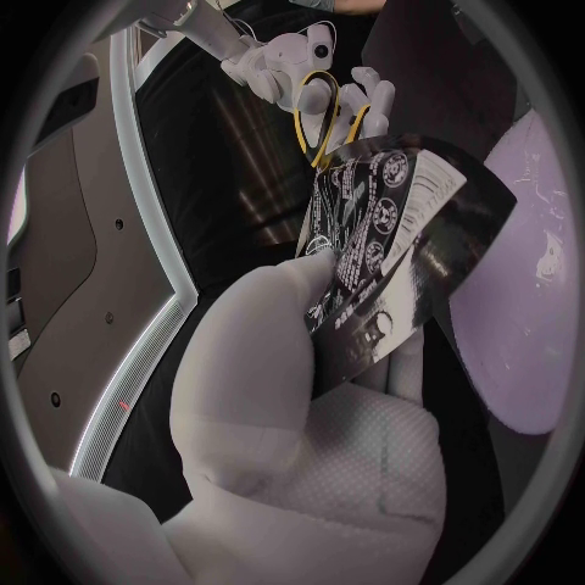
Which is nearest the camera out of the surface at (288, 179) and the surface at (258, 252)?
surface at (288, 179)
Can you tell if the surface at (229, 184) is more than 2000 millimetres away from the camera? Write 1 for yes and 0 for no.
0
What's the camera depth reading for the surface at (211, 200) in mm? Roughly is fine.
1119
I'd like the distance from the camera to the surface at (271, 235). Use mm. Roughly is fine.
1249
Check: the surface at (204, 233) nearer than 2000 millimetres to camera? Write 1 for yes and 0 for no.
1
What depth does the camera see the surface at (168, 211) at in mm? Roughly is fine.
1126
